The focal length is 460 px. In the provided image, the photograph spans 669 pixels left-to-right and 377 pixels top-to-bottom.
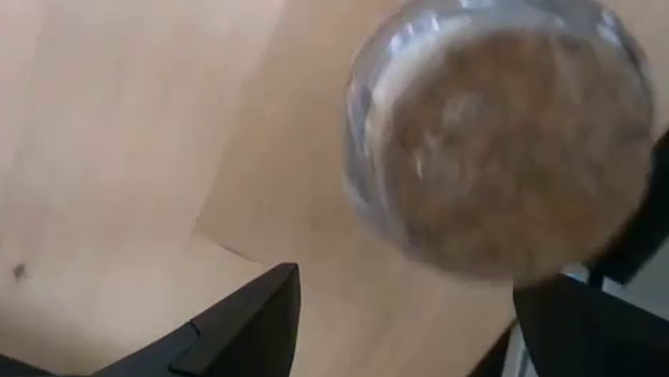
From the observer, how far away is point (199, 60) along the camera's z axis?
0.107m

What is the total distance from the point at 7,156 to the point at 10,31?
0.032 meters

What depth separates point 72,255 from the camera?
0.131 metres

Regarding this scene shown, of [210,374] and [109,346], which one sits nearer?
[210,374]

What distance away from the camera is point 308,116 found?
0.360 ft

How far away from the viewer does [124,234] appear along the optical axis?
0.127m

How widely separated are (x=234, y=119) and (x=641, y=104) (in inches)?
3.34

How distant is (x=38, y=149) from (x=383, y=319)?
101mm

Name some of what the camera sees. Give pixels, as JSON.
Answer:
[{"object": "round clear jar", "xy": [503, 125]}]

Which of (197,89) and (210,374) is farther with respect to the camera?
(197,89)

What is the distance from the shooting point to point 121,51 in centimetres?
10.8

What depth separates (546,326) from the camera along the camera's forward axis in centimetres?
8.4

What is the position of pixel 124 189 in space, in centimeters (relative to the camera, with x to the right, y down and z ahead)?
(-5.4, 0.0, 12.1)

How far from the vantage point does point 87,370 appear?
14.8 centimetres

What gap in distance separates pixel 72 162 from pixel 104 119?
0.051 ft

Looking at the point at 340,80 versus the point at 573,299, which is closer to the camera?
the point at 573,299

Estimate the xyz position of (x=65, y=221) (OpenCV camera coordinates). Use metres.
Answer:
(-0.072, 0.009, 0.127)

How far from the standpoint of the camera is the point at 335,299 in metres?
0.130
